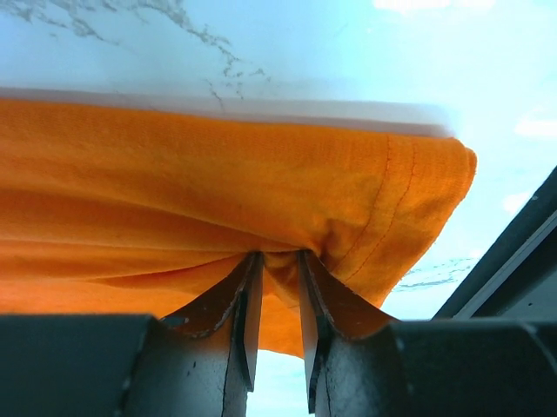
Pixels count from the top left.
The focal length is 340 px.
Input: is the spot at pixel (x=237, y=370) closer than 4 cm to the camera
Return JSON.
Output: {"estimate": false}
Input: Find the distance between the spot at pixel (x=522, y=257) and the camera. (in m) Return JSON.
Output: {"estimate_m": 0.153}
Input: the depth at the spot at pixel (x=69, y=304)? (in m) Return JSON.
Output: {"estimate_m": 0.175}
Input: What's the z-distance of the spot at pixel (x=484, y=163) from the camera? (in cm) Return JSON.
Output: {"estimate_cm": 10.9}
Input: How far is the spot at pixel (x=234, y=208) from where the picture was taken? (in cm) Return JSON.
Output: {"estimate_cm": 12.2}
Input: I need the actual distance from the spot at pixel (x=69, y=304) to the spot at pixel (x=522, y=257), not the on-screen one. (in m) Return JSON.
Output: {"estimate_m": 0.222}
